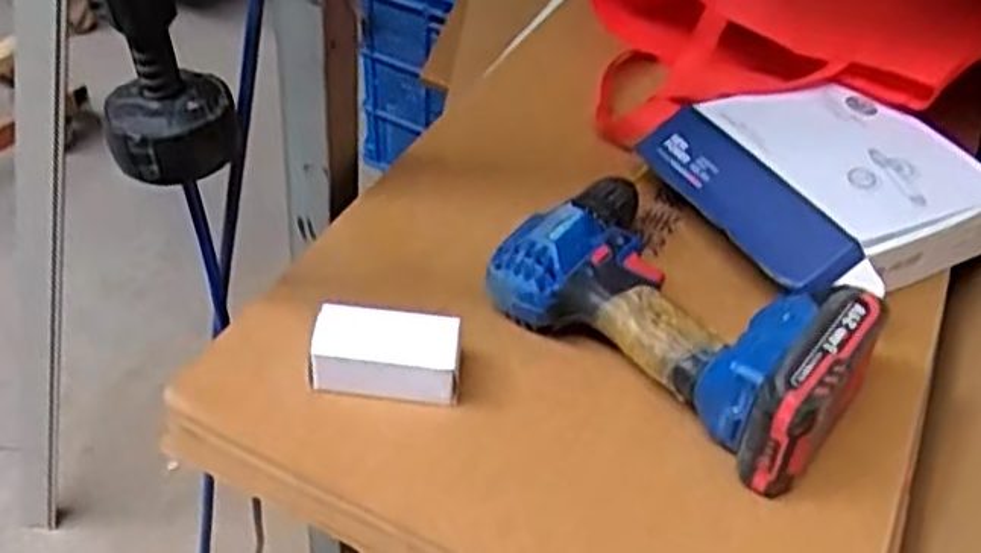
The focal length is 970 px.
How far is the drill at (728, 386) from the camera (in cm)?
59.2
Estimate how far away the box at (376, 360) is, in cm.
57.5
